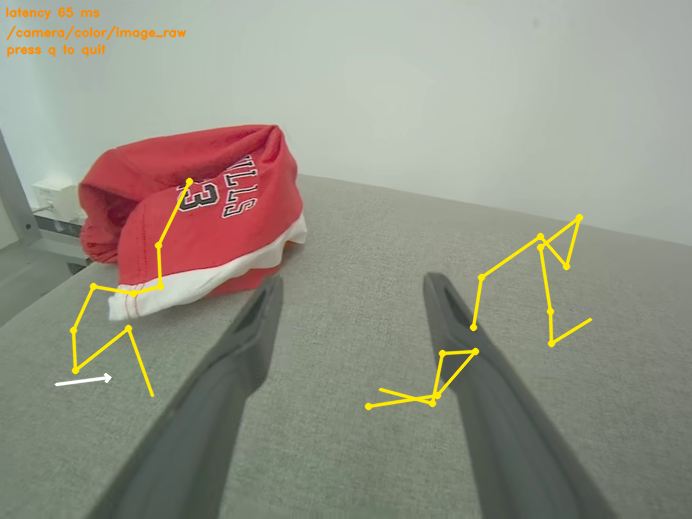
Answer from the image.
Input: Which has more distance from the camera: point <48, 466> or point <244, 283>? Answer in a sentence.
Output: Of point <244, 283> and point <48, 466>, the more distant from the viewpoint is point <244, 283>.
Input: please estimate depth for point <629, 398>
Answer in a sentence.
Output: The camera sees point <629, 398> at a depth of 8.3 in.
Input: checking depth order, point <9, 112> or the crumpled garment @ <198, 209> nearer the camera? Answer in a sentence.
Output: In the comparison between point <9, 112> and the crumpled garment @ <198, 209>, the closer to the camera is the crumpled garment @ <198, 209>.
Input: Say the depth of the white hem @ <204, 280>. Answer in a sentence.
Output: Measured from the camera, the white hem @ <204, 280> is 9.2 in away.
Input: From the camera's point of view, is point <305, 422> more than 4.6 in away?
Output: Yes
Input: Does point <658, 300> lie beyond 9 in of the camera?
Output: Yes
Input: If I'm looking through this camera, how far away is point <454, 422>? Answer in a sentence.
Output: The depth of point <454, 422> is 7.7 in.
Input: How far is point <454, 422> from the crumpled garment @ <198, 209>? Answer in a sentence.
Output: distance from point <454, 422> to the crumpled garment @ <198, 209> is roughly 8.9 in
